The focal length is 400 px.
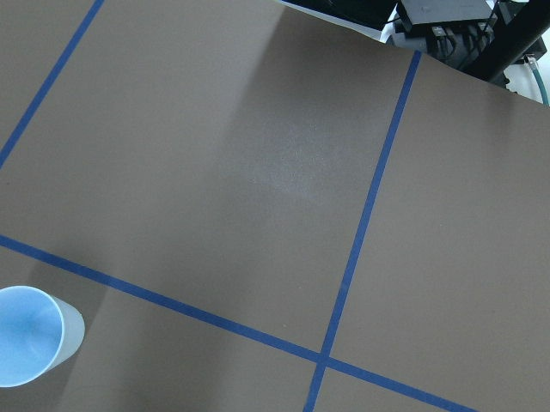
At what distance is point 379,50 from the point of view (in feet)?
1.71

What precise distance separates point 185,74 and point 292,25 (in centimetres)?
15.6

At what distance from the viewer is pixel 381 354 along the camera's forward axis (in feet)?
1.38

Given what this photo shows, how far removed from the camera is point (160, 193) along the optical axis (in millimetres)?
440

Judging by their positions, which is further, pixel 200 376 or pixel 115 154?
pixel 115 154

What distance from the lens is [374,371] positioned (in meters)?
0.42

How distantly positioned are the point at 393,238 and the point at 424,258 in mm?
43

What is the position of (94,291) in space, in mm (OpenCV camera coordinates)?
(-186, 89, 407)

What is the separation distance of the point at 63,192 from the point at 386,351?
38.8cm

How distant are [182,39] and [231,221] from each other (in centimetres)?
24.0

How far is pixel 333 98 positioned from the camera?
0.49 meters

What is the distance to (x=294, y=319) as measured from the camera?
1.380 ft

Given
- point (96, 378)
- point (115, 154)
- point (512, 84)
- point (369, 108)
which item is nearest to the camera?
point (96, 378)

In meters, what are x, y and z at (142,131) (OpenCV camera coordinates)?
(-0.153, -0.084, 0.457)

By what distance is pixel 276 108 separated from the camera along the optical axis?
482 mm

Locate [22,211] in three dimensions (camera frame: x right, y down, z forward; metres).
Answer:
(-0.268, 0.007, 0.420)

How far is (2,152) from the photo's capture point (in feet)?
1.42

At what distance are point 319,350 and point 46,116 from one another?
1.308 feet

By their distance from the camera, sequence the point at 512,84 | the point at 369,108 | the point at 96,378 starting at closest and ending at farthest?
the point at 96,378 → the point at 369,108 → the point at 512,84

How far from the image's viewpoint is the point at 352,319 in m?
0.43

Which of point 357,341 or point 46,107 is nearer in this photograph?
point 357,341

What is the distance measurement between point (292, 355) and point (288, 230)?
0.13m

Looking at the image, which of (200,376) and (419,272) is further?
(419,272)
